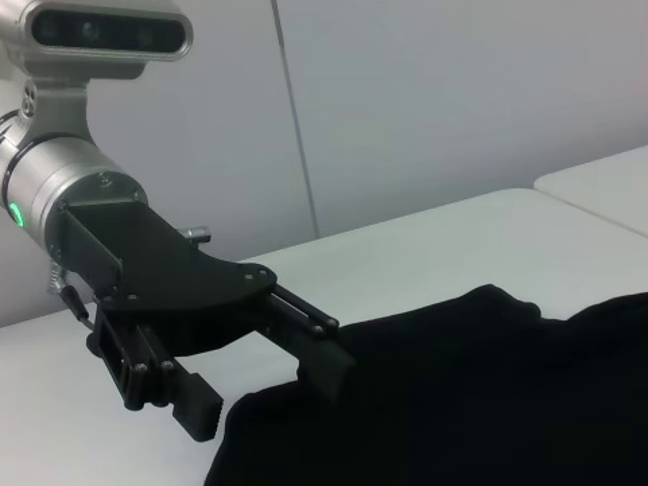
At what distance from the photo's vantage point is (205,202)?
33.33 inches

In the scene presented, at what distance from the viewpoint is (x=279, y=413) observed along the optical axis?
1.693 ft

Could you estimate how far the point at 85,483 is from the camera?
0.49m

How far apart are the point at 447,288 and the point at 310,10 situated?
1.067 ft

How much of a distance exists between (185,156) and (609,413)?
0.51m

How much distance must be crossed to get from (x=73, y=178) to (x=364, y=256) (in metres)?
0.37

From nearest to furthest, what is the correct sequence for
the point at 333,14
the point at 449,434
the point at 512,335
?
the point at 449,434 < the point at 512,335 < the point at 333,14

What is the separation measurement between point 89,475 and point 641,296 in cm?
38.5

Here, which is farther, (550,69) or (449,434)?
(550,69)

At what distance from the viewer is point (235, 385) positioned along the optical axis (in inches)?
22.83

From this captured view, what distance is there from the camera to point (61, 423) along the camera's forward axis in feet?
1.88

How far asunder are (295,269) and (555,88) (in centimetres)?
35.9

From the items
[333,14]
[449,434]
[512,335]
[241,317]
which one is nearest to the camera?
[241,317]

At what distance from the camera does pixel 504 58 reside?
864 mm

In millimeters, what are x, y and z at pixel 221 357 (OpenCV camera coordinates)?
(-79, 88, 624)

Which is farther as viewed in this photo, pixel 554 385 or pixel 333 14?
pixel 333 14

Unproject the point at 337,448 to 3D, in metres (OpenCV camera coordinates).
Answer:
(0.008, 0.120, 0.471)

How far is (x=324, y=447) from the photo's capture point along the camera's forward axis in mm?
476

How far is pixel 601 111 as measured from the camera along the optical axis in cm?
91.0

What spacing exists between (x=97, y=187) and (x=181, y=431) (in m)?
0.19

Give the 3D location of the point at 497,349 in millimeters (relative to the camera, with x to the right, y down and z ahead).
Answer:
(114, 70, 538)

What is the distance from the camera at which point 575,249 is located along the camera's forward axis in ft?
2.20

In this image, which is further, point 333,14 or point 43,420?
point 333,14
